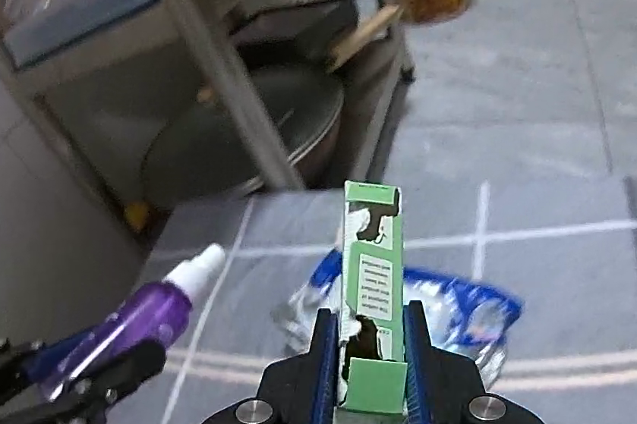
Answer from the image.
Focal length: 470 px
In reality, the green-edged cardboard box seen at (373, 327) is 14mm wide.
